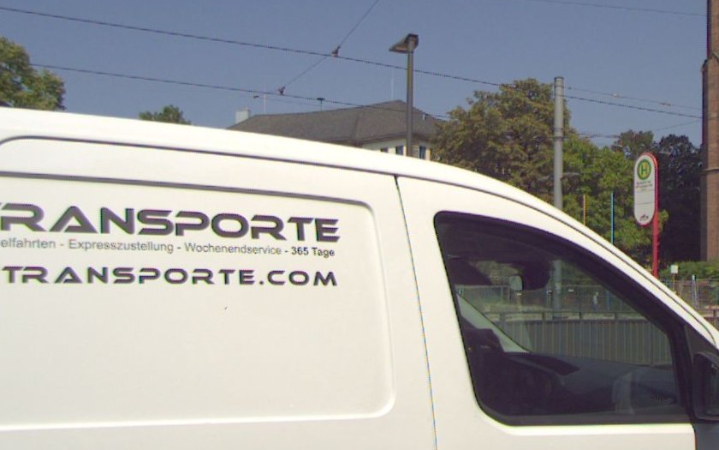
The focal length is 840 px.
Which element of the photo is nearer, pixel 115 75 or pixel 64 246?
pixel 64 246

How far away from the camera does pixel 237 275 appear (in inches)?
71.2

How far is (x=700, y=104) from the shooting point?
7327cm

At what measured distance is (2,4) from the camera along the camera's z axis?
172 centimetres

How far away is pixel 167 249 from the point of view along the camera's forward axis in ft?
5.93

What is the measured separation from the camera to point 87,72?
6.03ft

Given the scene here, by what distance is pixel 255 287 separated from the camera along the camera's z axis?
1814 mm

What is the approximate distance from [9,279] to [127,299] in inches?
8.3

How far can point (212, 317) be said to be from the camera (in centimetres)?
173

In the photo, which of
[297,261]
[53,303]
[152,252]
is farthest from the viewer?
[297,261]

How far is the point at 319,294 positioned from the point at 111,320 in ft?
1.41

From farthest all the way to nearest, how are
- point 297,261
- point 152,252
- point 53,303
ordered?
point 297,261 > point 152,252 > point 53,303

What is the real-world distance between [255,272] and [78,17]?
1.98ft

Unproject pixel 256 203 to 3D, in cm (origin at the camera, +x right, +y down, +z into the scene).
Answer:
(-22, -4, 192)

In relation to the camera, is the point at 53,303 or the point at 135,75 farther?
the point at 135,75

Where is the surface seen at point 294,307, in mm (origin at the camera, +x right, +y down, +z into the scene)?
(-134, 170, 1820)

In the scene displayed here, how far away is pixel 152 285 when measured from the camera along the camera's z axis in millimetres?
1744

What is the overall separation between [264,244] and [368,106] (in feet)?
1.42

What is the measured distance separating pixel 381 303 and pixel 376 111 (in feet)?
1.45

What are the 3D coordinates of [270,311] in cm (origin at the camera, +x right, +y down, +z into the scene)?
(-18, 17, 179)

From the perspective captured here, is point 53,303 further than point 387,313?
No

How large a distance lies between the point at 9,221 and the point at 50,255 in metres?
0.11

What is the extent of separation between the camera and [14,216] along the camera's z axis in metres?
1.74
